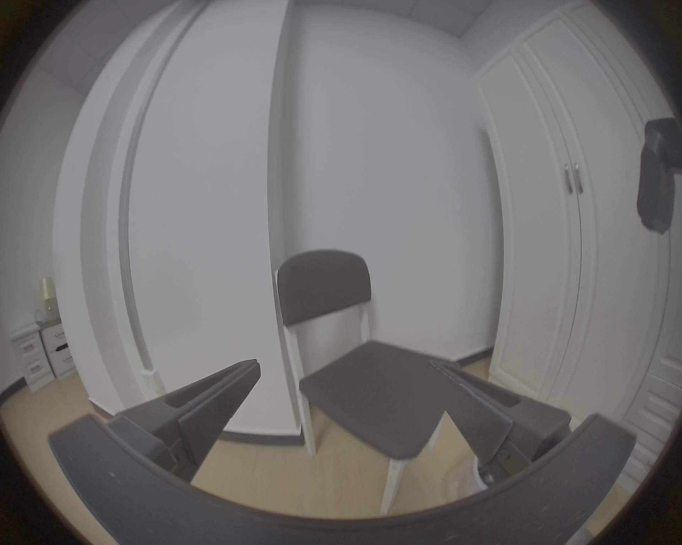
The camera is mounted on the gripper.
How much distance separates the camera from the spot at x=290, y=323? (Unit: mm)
The spot at x=290, y=323 lies at roughly 479 mm from the camera.
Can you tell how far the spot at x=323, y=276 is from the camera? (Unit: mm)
Seen from the camera, the spot at x=323, y=276 lies at a depth of 567 mm.
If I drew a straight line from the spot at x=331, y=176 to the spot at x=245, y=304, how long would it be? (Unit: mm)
The 3D distance between the spot at x=331, y=176 and the spot at x=245, y=304 comes to 653 mm.
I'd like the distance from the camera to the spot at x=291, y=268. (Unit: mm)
The estimated depth of the spot at x=291, y=268 from the camera is 492 mm.
